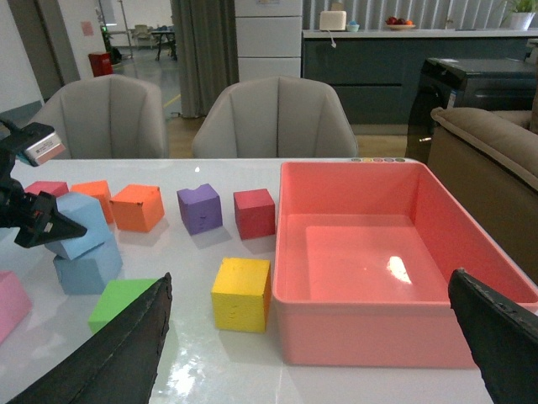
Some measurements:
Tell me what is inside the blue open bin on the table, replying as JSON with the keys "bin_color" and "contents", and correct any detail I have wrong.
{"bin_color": "pink, not blue", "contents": "nothing, it is empty"}
Do I correct left or right to get aligned with the yellow cube at pixel (242, 294)?
left
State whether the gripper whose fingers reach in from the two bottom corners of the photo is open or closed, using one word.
Open
Estimate the vertical offset, in the tool frame, from the end-effector axis to the yellow cube at pixel (242, 294). Use millimeters. A rough figure will do.
down: 200 mm
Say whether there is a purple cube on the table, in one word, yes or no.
Yes
